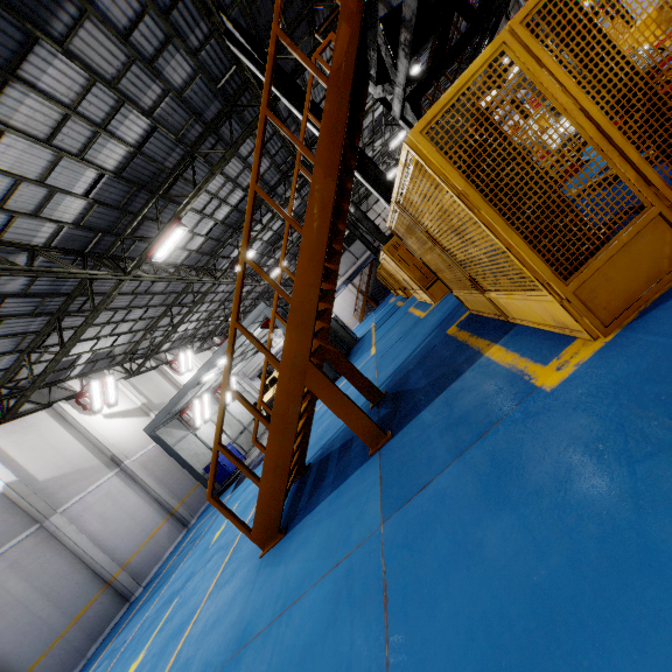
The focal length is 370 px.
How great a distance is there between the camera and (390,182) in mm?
8686

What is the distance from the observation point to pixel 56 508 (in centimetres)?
1351

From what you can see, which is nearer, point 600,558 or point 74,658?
point 600,558

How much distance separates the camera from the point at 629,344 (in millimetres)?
2623

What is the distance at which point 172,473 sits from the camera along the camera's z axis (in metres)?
18.6

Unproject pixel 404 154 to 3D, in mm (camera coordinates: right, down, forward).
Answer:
(586, -1530, 3192)

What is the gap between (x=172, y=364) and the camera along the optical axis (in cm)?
2621

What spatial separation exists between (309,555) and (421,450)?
177 centimetres

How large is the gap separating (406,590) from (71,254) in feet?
44.4

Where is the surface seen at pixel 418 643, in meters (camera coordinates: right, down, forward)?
(0.48, 1.77, 2.07)

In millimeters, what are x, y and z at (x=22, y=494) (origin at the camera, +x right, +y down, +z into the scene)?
(-10531, 5359, 12855)

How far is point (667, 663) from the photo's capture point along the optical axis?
46.9 inches

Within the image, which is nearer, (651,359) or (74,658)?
(651,359)

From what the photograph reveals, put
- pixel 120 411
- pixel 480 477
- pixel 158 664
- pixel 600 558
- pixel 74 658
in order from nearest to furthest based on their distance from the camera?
pixel 600 558 → pixel 480 477 → pixel 158 664 → pixel 74 658 → pixel 120 411

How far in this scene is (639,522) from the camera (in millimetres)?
1617

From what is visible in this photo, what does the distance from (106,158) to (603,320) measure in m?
12.1

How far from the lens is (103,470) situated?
16.0 metres

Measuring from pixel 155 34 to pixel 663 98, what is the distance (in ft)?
33.6

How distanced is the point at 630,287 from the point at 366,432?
3443 millimetres

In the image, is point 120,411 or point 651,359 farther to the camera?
point 120,411

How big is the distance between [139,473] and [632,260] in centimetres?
1916

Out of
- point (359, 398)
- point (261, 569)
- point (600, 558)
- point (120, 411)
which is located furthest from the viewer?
point (120, 411)

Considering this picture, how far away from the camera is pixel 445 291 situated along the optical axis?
1087cm
